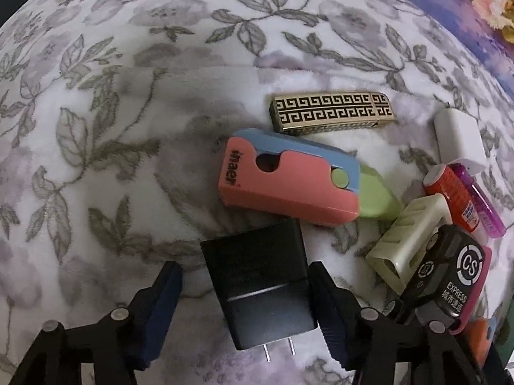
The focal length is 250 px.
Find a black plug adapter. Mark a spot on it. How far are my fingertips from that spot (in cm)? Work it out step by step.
Where the fingertips would meet: at (241, 267), depth ≈ 13.1 cm
Black plug adapter: at (257, 268), depth ≈ 9.5 cm
Forward = object depth − fingertip depth = 9.5 − 13.1 = -3.6 cm
Right of the fingertips ≈ 0.6 cm
Down from the fingertips ≈ -0.9 cm
Distance = √(forward² + right² + down²) = √((-3.6)² + 0.6² + (-0.9)²) = 3.8 cm
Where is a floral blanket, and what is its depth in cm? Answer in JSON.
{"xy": [71, 163], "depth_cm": 13.1}
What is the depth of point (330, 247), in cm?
12.6
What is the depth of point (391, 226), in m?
0.12
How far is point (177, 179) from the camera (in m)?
0.13
